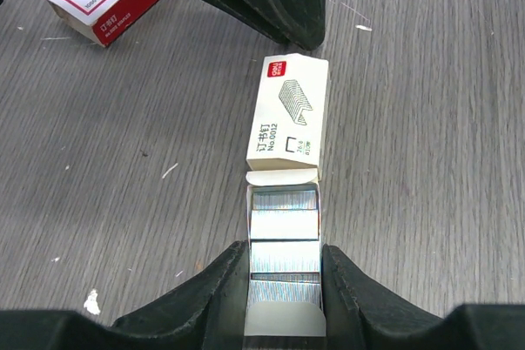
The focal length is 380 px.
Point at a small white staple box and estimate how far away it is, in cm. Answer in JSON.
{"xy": [287, 132], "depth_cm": 15.4}
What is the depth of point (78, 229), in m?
0.166
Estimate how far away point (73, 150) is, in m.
0.181
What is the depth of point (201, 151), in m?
0.176
